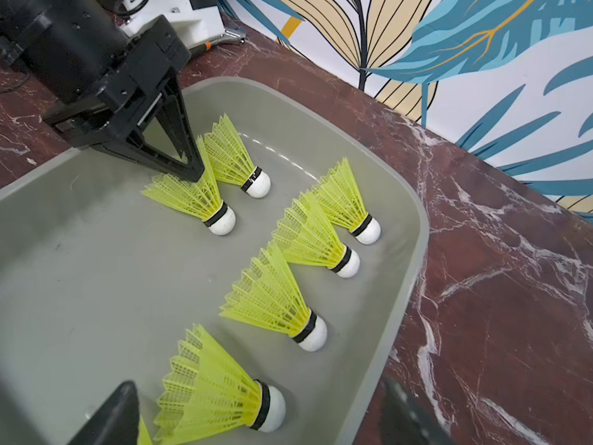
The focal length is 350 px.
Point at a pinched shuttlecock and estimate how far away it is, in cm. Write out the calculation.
Position in the image: (233, 166)
Edge pixels: (211, 131), (256, 198)
Size in pixels = sqrt((256 - 211)**2 + (198 - 131)**2) = 81 px
Actual size ~ 7.3 cm
Depth = focal length * actual size / size in pixels = 350 * 7.3 / 81 = 31.5 cm
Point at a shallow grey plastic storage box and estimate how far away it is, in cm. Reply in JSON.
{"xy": [43, 300], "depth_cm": 25.4}
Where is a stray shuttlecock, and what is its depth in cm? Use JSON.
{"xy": [195, 198], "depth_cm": 30.2}
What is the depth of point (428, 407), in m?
0.277
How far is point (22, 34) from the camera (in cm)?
18.3
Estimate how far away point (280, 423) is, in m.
0.234
